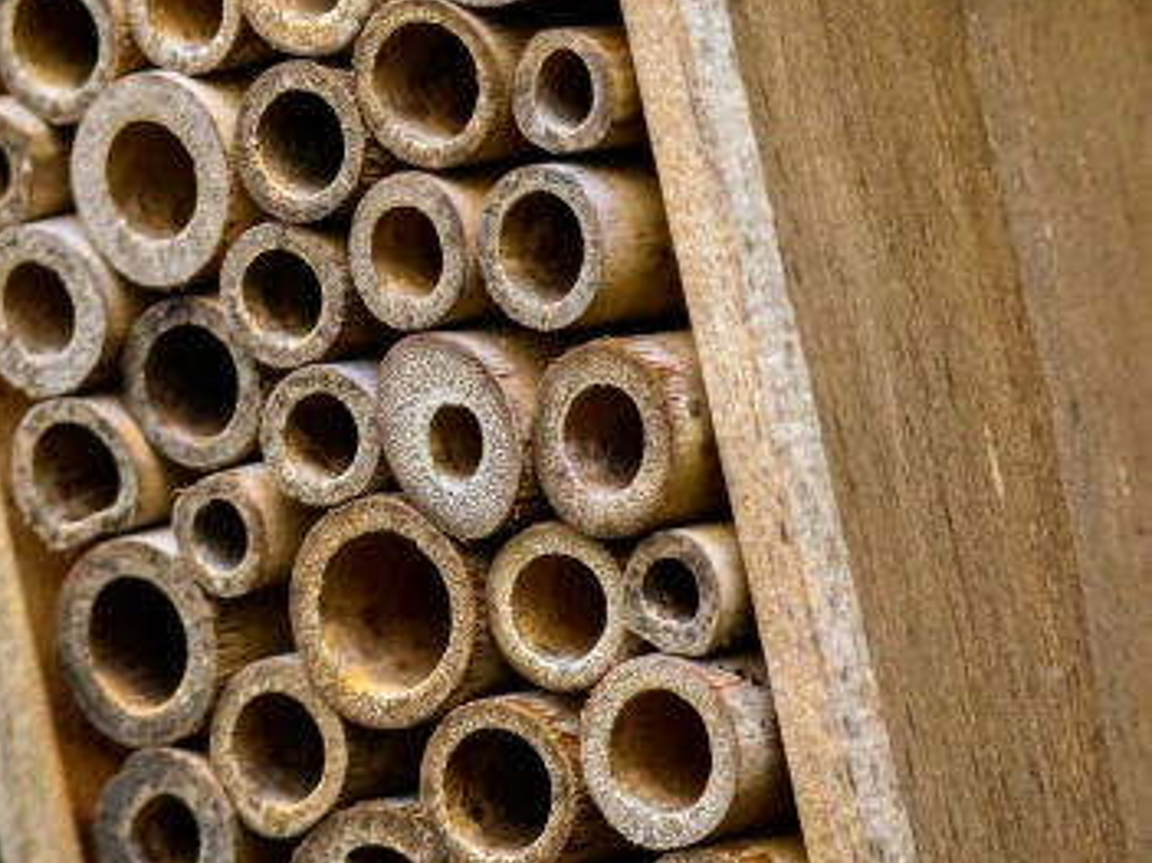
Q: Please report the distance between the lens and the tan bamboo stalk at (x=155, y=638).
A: 16.0 inches
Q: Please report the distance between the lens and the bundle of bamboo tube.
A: 15.0 inches
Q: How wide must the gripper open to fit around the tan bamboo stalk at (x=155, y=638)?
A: 0.7 inches
